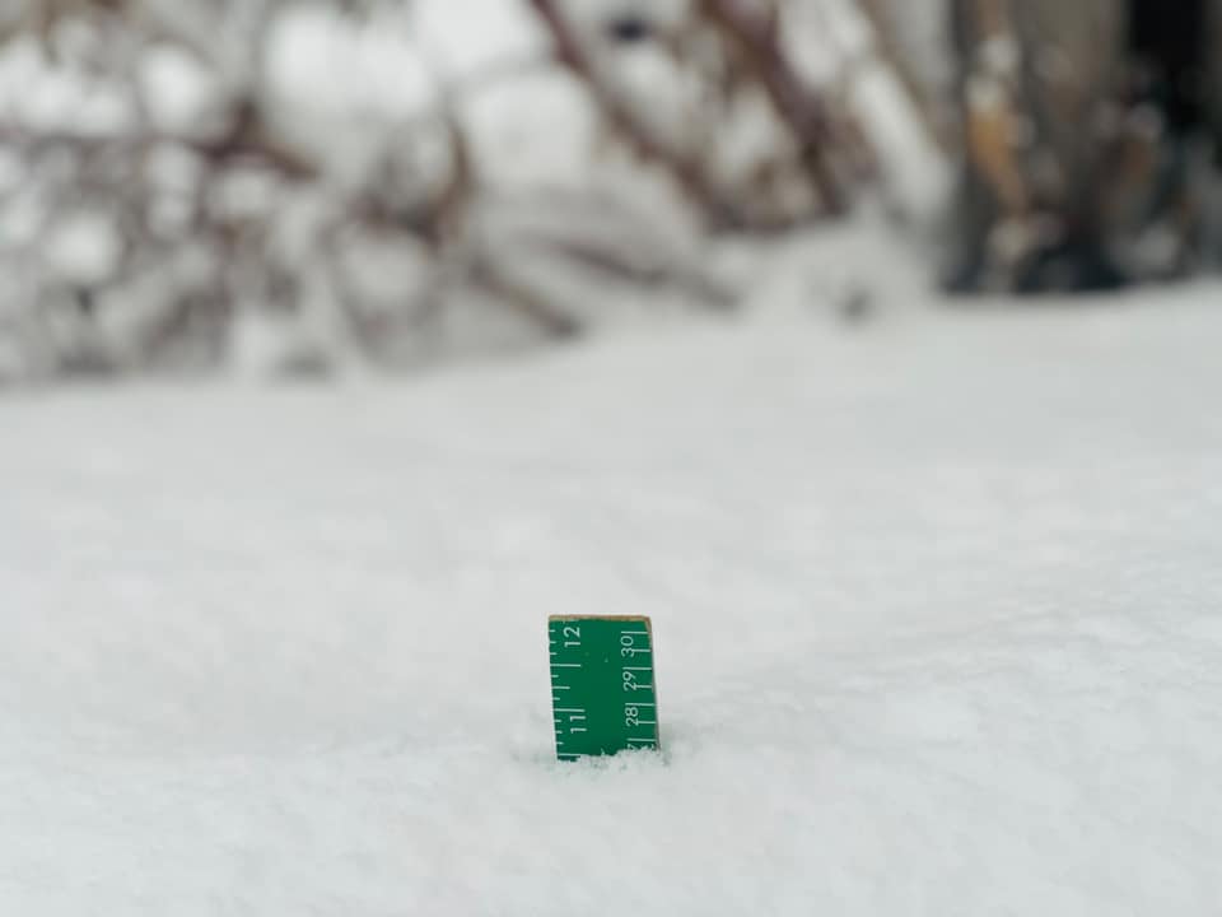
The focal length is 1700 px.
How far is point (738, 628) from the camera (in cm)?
56.7
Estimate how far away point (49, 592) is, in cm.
60.4
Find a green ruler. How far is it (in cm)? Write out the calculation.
Position in the image: (602, 685)
Edges: (596, 618), (607, 754)
Span in the image = √((607 − 596)² + (754 − 618)²) = 136 px
True span ≈ 3.7 cm
Depth = focal length × true span / span in the image = 1700 × 3.7 / 136 = 46.2 cm
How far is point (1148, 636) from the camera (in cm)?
47.0
